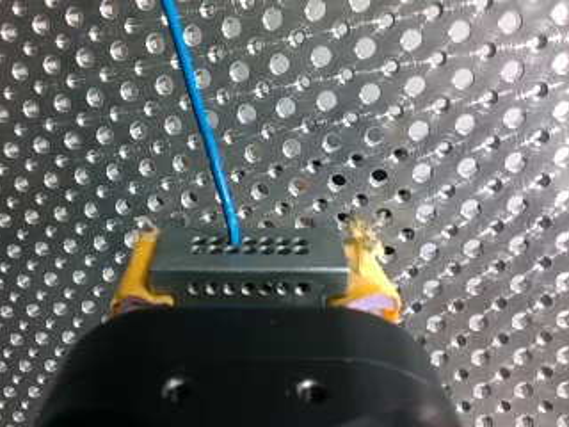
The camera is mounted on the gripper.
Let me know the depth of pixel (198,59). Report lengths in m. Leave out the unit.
0.262
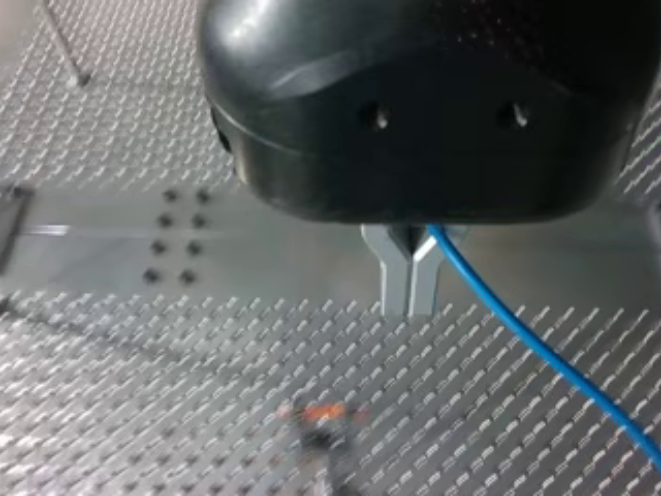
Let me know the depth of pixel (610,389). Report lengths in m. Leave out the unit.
0.473
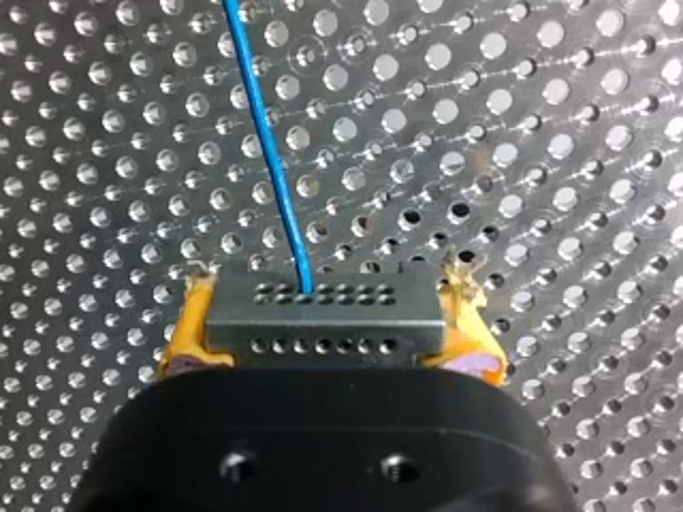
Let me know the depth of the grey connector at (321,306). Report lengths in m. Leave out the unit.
0.118
